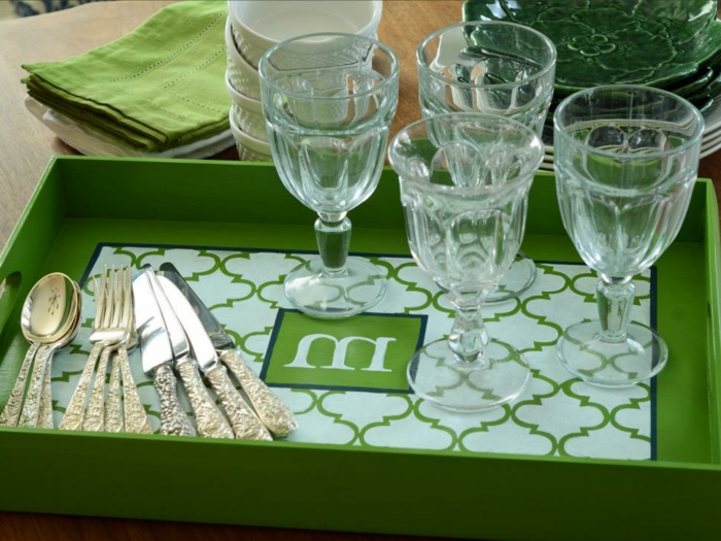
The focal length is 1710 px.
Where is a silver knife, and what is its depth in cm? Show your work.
Position in the image: (236, 363)
Edge pixels: (164, 264), (289, 433)
Size in the image = sqrt((289 - 164)**2 + (433 - 264)**2) = 210 px
Physical size ~ 13.7 cm
Distance from the camera = focal length * physical size / size in the image = 1710 * 13.7 / 210 = 111.6 cm
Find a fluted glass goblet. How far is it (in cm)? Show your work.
Position in the image: (622, 213)
Edge pixels: (610, 384), (630, 86)
Size in the image = sqrt((630 - 610)**2 + (384 - 86)**2) = 299 px
Physical size ~ 19.2 cm
Distance from the camera = focal length * physical size / size in the image = 1710 * 19.2 / 299 = 109.8 cm
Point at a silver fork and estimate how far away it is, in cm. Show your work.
Position in the image: (124, 370)
Edge pixels: (126, 267), (126, 430)
Size in the image = 430 - 267 = 163 px
Physical size ~ 10.5 cm
Distance from the camera = focal length * physical size / size in the image = 1710 * 10.5 / 163 = 110.2 cm
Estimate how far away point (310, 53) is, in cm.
119.8
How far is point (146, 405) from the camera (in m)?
1.107
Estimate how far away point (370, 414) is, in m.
1.099
